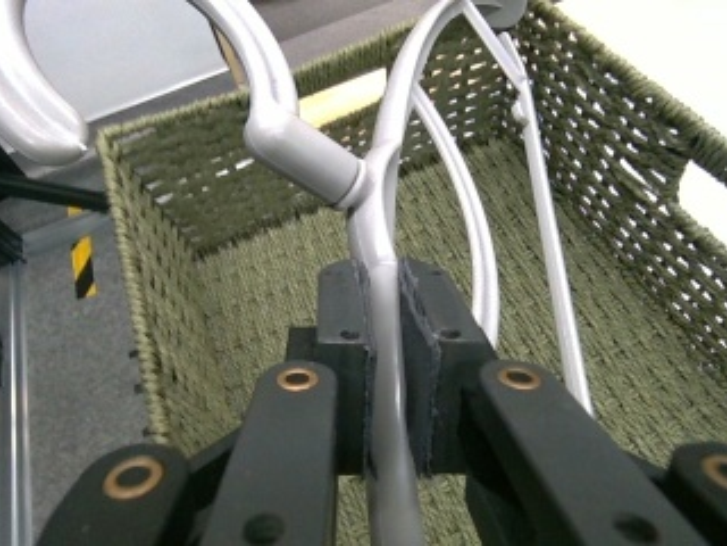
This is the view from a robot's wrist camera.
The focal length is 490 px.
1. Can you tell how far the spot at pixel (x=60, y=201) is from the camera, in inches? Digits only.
43.0
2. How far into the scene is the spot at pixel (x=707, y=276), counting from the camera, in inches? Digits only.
9.7
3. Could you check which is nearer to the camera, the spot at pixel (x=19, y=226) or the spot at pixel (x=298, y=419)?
spot at pixel (x=298, y=419)
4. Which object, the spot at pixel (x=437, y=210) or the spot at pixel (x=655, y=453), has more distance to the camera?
spot at pixel (x=437, y=210)
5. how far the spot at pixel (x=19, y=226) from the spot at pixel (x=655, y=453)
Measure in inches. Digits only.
54.2
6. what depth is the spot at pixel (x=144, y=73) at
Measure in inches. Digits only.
48.6
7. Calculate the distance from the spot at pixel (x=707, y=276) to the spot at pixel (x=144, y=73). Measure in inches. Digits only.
52.7
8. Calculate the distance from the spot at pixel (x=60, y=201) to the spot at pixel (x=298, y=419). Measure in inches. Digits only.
49.6
